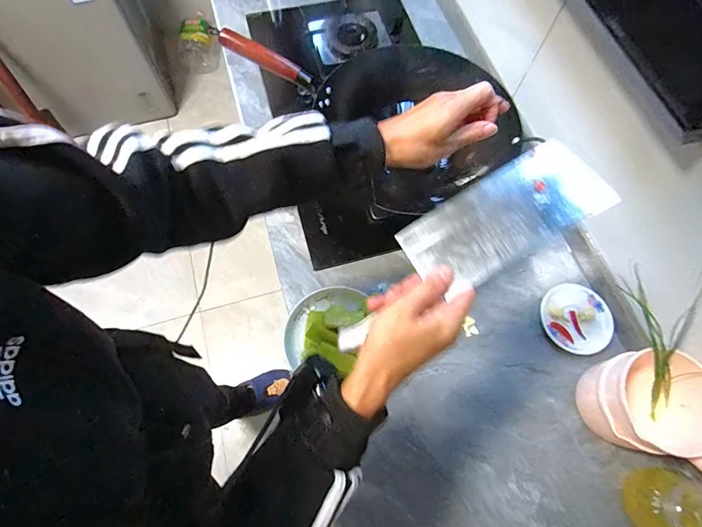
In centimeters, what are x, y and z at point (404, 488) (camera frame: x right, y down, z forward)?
(8.7, 36.4, 63.3)

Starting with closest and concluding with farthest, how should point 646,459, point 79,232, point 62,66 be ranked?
point 79,232 → point 646,459 → point 62,66

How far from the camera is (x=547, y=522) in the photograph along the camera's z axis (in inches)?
23.65

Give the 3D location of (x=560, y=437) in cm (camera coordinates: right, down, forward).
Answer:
(34.7, 28.8, 65.0)

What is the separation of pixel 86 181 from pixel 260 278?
1.249 meters

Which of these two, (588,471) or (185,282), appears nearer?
(588,471)

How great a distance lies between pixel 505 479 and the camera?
0.626m

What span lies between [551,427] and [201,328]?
45.94 inches

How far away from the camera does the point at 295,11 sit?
3.268 ft

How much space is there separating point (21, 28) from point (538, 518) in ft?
6.114

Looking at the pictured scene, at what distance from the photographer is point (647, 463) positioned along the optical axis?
61.1 cm

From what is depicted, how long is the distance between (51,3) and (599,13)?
4.975ft

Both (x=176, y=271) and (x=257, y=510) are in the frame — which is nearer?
(x=257, y=510)

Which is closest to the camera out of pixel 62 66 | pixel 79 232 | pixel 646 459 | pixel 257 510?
pixel 79 232

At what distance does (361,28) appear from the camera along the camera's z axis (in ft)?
3.035

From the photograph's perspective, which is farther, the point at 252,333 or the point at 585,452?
the point at 252,333

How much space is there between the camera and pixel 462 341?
0.715 meters

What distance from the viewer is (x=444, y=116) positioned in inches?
16.17

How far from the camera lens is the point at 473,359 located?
0.704m

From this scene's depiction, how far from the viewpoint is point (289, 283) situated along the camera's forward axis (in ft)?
2.462

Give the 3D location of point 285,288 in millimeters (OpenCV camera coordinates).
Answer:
(-125, 47, 747)

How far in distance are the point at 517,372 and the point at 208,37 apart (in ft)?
6.084

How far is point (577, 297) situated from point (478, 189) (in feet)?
1.519
